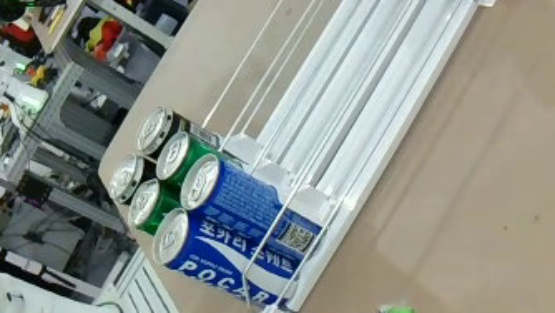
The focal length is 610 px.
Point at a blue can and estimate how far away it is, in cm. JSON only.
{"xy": [196, 248], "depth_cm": 50.0}
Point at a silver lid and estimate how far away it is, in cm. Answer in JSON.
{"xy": [201, 182], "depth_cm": 51.2}
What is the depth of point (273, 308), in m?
0.547
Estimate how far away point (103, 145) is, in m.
2.856
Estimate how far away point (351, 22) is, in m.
0.695
